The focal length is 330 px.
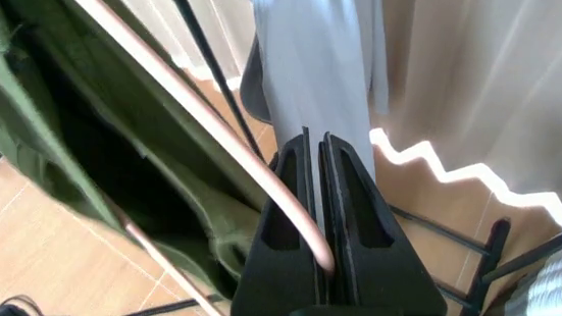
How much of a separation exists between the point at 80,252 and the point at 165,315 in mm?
457

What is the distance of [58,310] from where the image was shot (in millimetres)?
1203

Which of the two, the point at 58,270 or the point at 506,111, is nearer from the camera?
the point at 506,111

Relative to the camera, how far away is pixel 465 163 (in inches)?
40.84

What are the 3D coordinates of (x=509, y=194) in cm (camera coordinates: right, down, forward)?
(71.3, 11.3, 100.5)

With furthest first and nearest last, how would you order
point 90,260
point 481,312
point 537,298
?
point 90,260
point 481,312
point 537,298

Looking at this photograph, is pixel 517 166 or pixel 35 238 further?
pixel 35 238

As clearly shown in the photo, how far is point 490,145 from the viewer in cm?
90.1

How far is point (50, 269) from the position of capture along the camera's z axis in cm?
128.2

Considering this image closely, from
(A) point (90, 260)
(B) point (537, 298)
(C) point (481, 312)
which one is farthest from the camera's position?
(A) point (90, 260)

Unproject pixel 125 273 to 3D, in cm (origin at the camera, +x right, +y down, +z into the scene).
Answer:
(-55.8, 41.7, 120.4)

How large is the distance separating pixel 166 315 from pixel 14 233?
805mm

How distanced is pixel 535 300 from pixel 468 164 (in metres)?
0.533

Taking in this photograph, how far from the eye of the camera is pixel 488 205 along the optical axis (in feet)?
3.328

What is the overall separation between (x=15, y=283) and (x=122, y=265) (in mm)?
451

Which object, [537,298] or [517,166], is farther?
[517,166]

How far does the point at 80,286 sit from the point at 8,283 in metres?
0.322

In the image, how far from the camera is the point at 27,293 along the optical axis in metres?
1.261

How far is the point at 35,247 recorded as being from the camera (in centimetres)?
133.9

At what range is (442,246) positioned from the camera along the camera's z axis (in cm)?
100.2

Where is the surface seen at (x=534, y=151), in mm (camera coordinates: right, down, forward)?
(646, -17, 817)

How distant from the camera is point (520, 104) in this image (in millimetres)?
731

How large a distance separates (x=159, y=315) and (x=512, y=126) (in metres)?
1.191
